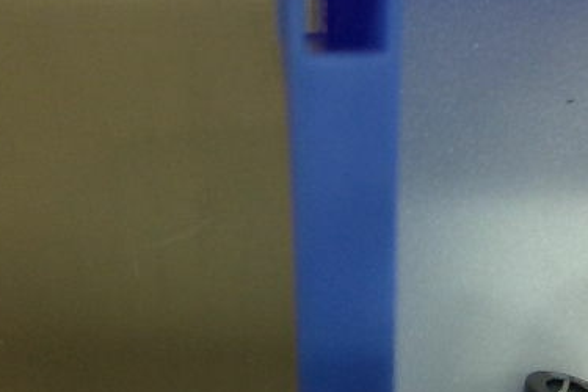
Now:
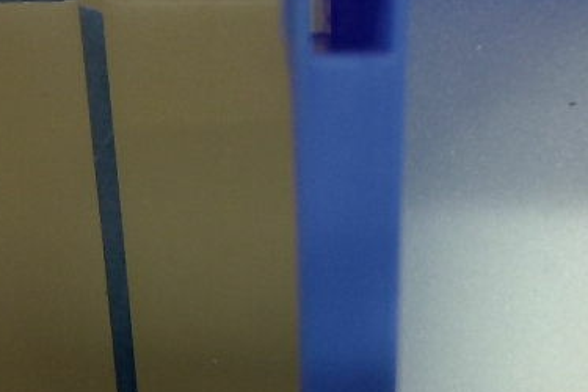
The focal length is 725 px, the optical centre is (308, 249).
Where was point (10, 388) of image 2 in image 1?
out of view
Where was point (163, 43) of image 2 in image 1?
out of view
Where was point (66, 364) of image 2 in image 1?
out of view
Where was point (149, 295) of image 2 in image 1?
out of view
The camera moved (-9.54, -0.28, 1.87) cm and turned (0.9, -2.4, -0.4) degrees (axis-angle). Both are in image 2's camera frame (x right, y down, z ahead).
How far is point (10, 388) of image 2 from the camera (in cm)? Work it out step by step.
In image 1: out of view, so can't triangulate
Depth ~ 36.8 cm
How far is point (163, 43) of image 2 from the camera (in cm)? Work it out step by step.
In image 1: out of view, so can't triangulate
Depth ~ 31.3 cm
